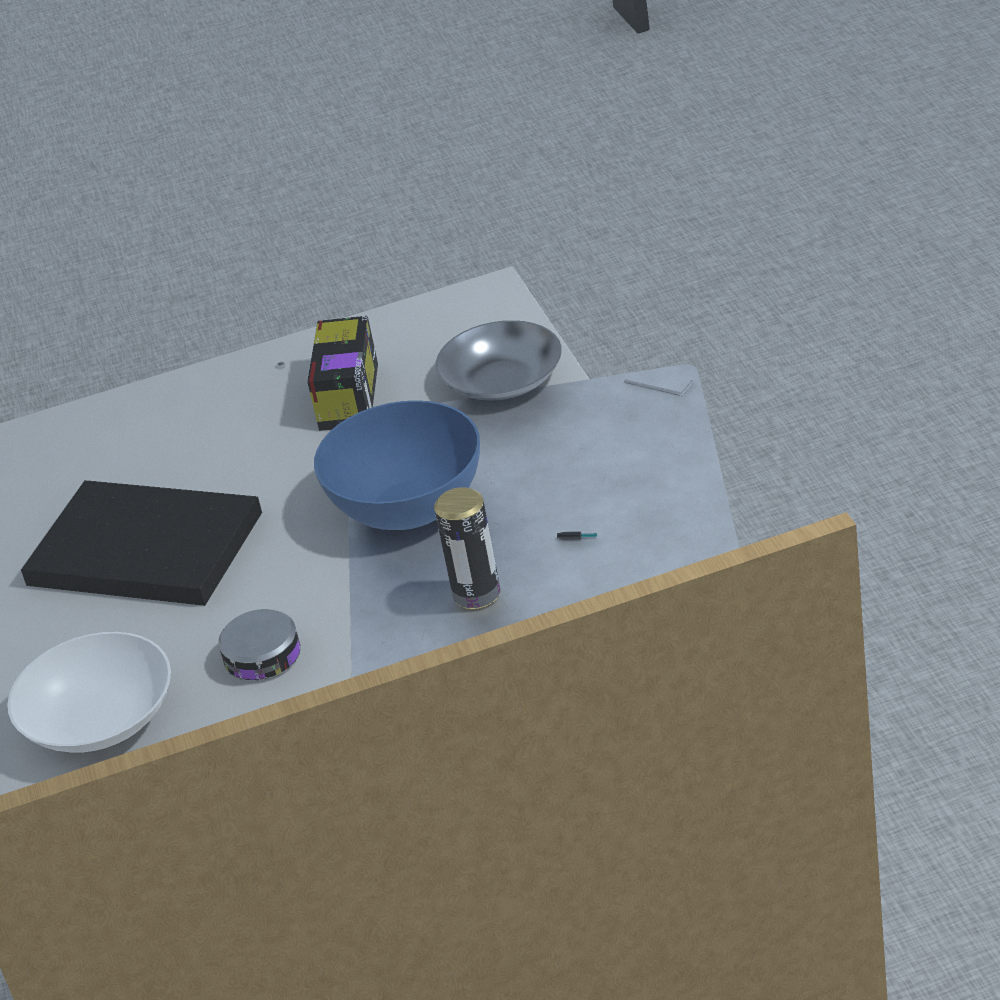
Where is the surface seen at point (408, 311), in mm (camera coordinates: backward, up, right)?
(-3013, 245, -119)

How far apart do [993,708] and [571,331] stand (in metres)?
1.276

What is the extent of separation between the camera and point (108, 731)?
8.045 feet

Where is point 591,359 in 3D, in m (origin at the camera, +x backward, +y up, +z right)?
(-4.286, 0.260, 0.169)

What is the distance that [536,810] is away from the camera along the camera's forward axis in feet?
6.957

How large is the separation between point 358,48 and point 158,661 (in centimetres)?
318.1

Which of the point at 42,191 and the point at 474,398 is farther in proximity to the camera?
the point at 42,191

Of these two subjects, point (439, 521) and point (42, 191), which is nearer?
point (439, 521)

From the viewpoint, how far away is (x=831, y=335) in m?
4.235

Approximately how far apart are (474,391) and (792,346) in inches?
59.11

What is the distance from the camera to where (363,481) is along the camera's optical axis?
8.895ft

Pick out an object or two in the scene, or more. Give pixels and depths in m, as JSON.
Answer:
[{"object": "box", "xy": [143, 542], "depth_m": 2.665}, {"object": "bowl", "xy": [397, 462], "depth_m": 2.729}]

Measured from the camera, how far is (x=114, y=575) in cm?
262.5

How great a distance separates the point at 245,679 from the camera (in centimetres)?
248.3

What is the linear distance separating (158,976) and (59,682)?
51.0cm

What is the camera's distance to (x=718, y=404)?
4.119m

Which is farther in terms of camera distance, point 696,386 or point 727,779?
point 696,386

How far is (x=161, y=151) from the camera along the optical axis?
516.2 cm
